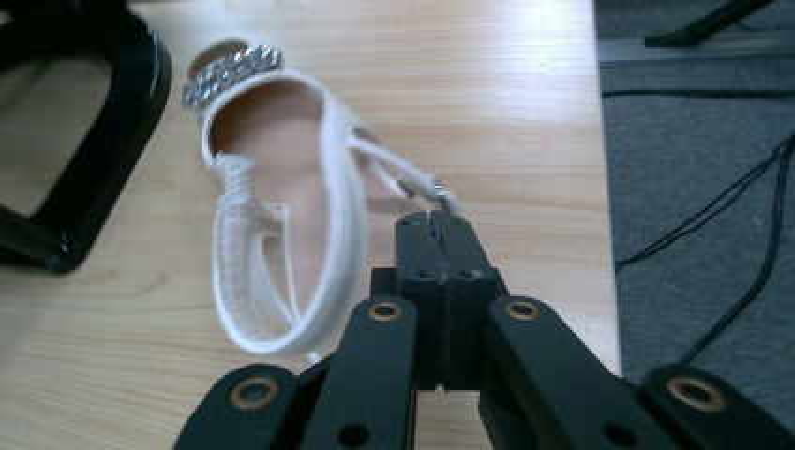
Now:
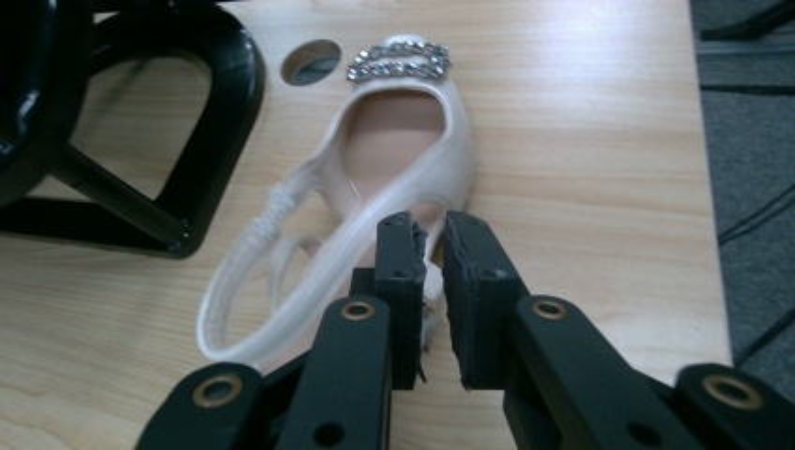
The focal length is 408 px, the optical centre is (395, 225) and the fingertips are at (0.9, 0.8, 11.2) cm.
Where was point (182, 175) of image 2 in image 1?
[68, 184]
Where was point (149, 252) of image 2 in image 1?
[28, 269]
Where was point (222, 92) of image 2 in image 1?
[119, 96]
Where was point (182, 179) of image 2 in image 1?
[67, 188]
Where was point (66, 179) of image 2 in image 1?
out of view
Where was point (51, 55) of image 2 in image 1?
out of view
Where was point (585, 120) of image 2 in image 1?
[487, 116]
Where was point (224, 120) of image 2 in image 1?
[118, 125]
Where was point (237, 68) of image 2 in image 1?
[138, 70]
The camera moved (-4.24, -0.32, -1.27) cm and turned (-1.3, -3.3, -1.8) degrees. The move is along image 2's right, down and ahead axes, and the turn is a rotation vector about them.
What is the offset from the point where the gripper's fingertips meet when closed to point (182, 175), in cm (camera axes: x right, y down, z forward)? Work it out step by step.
Match in image 1: (68, 184)
Lens distortion: small
With the camera's turn undone = (68, 184) rotated by (1.3, 3.3, 1.8) degrees = (106, 167)
Parallax in x = 106 - 182 = -76 px
Pixels from centre = 106 - 395 = -289 px
Depth = (focal length · move right - pixels from centre · move ahead) / parallax = (408 · (-4.24) - (-289) · (-1.27)) / (-76) = (-1729.92 - 367.03) / (-76) = -2096.95 / (-76) = 27.6 cm
Right of the camera = (x - centre x) · depth / focal length = (182 - 395) · 27.6 / 408 = -14.4 cm
Down from the camera = (y - centre y) · depth / focal length = (175 - 225) · 27.6 / 408 = -3.4 cm
From the fingertips = (right, down, depth) - fingertips = (-14.4, -3.4, 27.6) - (0.9, 0.8, 11.2) = (-15.3, -4.2, 16.4) cm
Between the fingers? no
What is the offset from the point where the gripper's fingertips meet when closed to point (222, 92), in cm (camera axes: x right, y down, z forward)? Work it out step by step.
Match in image 1: (119, 96)
Lens distortion: small
With the camera's turn undone = (119, 96) rotated by (1.3, 3.3, 1.8) degrees = (154, 83)
Parallax in x = 154 - 222 = -68 px
Pixels from centre = 154 - 395 = -241 px
Depth = (focal length · move right - pixels from centre · move ahead) / parallax = (408 · (-4.24) - (-241) · (-1.27)) / (-68) = (-1729.92 - 306.07) / (-68) = -2035.99 / (-68) = 29.9 cm
Right of the camera = (x - centre x) · depth / focal length = (222 - 395) · 29.9 / 408 = -12.7 cm
Down from the camera = (y - centre y) · depth / focal length = (92 - 225) · 29.9 / 408 = -9.7 cm
From the fingertips = (right, down, depth) - fingertips = (-12.7, -9.7, 29.9) - (0.9, 0.8, 11.2) = (-13.6, -10.5, 18.7) cm
Between the fingers? no
